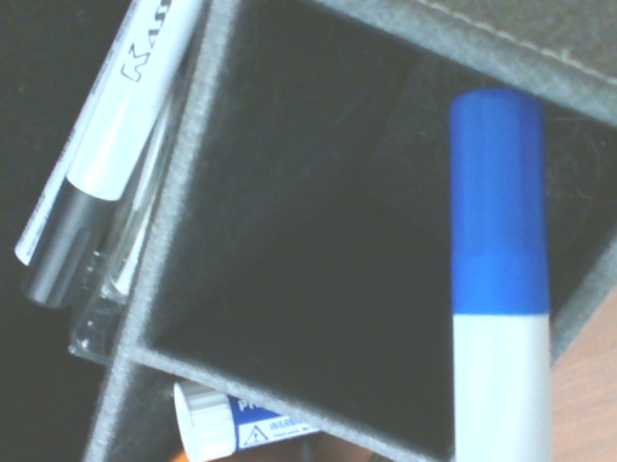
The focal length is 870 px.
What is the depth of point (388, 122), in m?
0.23
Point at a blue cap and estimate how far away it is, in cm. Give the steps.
Location: (496, 123)
Opposite edges: (451, 202), (544, 201)
Apparent size = sqrt((544 - 451)**2 + (202 - 201)**2) = 93 px
Physical size ~ 1.4 cm
Depth = focal length * physical size / apparent size = 870 * 1.4 / 93 = 13.1 cm
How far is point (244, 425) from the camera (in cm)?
19.7
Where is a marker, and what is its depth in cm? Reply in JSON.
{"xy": [90, 173], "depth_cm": 21.4}
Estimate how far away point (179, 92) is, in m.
0.22
